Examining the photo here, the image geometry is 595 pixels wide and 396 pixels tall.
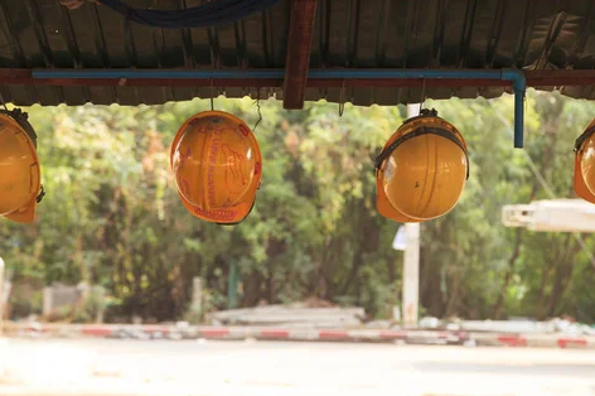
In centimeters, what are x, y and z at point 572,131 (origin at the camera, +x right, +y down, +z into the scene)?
(616, -148, 1979)

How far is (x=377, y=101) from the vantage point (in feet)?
17.3

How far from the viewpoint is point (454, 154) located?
440 cm

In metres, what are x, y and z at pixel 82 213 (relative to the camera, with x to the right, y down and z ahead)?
(-4.55, 0.33, 18.92)

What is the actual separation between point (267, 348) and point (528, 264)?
9313 millimetres

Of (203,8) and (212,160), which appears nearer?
(203,8)

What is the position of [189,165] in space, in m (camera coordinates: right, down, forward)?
(-0.52, -0.16, 4.34)

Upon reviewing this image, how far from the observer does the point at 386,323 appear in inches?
707

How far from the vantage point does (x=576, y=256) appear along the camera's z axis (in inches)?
832

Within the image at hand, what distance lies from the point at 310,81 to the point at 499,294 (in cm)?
1725

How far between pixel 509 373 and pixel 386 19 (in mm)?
8806

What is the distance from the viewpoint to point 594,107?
1887 cm

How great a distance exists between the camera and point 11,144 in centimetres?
441

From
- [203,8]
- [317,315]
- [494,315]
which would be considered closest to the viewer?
[203,8]

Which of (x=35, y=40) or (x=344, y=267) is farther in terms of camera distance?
(x=344, y=267)

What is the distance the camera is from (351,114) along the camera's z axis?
701 inches

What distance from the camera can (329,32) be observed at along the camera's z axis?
178 inches

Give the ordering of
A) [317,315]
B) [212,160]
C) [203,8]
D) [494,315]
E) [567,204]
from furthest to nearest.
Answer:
1. [494,315]
2. [317,315]
3. [567,204]
4. [212,160]
5. [203,8]

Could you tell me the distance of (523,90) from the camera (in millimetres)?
4654

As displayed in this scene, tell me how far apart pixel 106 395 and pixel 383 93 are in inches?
240

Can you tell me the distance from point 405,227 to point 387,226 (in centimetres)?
310

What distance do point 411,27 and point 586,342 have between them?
12150 millimetres
